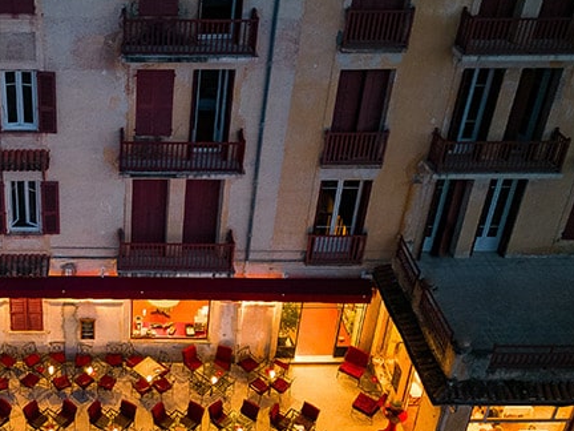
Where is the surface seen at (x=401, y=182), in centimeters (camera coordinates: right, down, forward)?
(415, -117, 3243)

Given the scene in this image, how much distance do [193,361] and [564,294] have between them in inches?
561

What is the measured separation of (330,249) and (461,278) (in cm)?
492

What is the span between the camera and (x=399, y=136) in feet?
103

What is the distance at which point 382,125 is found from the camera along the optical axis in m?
31.1

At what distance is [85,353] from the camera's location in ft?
116

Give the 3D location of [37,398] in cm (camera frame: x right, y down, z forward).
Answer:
(-961, 706, 3344)

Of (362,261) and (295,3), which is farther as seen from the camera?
(362,261)

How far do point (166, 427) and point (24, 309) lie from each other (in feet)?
24.4

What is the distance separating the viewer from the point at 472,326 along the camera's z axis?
30.7 meters

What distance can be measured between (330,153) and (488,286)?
25.2 ft

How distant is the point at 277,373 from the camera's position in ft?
116

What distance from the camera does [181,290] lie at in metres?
32.3

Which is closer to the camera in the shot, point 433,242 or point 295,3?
point 295,3

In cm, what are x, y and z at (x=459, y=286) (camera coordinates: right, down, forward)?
(622, 259, 3251)

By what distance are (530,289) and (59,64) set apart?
727 inches

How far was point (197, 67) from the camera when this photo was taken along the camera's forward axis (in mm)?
29047

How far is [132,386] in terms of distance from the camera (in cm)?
3441

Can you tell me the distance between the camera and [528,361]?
94.6 ft

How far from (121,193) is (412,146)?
1048cm
